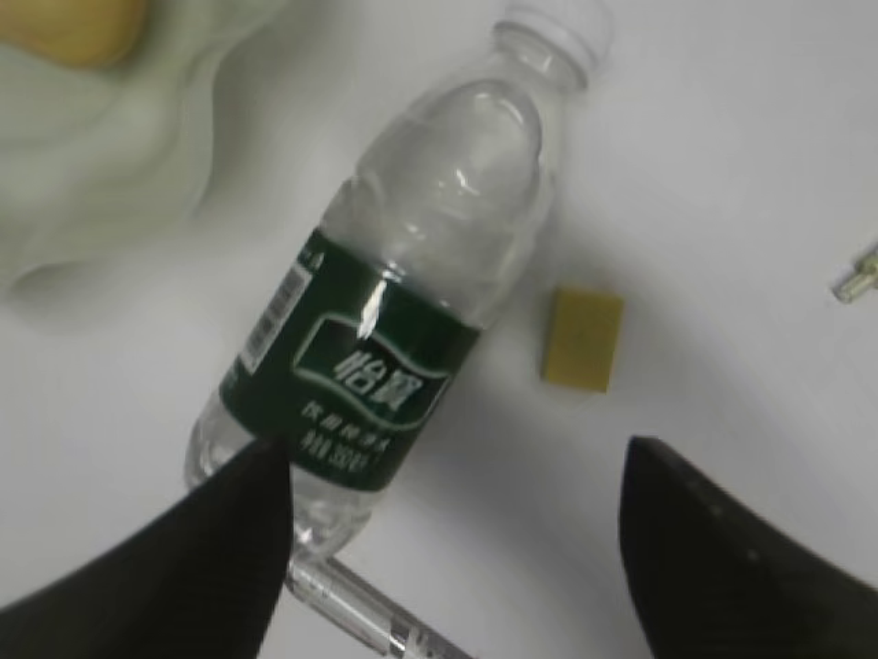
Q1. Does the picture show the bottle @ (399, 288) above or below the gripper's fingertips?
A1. above

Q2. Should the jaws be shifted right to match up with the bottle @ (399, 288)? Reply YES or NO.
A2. NO

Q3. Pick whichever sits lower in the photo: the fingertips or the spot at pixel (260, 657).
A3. the spot at pixel (260, 657)

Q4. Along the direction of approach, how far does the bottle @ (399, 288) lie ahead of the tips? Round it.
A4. 7 cm

